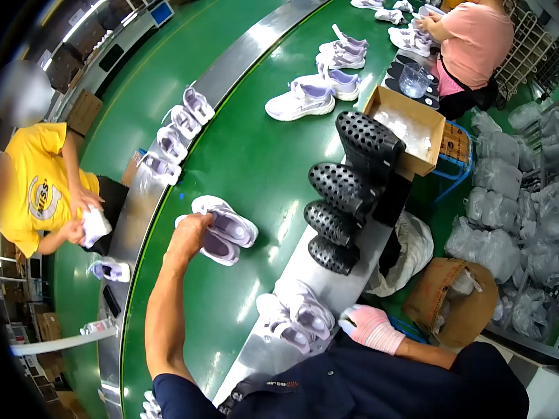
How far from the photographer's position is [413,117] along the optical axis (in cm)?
59.2

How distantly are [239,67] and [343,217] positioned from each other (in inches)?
31.92

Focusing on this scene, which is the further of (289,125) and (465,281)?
(465,281)

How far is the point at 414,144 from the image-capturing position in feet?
1.924

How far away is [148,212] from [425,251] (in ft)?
4.821

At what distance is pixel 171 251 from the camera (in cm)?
39.1

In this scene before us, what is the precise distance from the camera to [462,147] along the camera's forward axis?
0.686 meters

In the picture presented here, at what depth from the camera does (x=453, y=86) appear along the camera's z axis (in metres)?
0.557

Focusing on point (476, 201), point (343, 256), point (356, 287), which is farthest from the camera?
point (476, 201)

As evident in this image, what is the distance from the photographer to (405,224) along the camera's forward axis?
1.046 meters

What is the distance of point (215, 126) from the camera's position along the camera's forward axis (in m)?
0.816

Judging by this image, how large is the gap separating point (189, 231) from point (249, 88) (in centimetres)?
70.2

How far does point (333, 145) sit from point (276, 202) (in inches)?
11.31

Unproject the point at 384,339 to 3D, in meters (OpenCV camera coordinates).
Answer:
(0.201, 0.262, 0.332)

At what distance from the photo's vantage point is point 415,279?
117.2cm

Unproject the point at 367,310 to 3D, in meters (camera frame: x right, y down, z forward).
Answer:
(0.182, 0.219, 0.395)

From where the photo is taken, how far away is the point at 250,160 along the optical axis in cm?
75.1

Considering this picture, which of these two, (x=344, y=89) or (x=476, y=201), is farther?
(x=476, y=201)

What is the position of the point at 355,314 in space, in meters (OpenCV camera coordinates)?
(0.158, 0.229, 0.401)

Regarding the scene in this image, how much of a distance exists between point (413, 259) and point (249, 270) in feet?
2.899

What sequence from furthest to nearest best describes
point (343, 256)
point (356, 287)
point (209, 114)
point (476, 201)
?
1. point (476, 201)
2. point (209, 114)
3. point (356, 287)
4. point (343, 256)

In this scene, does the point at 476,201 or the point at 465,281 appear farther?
the point at 476,201

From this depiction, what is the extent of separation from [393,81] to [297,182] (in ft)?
1.697
